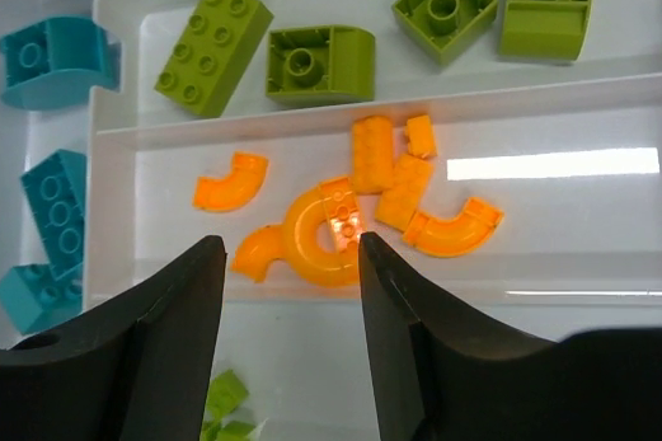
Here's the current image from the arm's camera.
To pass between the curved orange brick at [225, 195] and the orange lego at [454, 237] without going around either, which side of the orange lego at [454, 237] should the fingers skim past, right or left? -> Left
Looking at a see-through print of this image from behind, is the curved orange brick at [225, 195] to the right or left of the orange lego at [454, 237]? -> Right
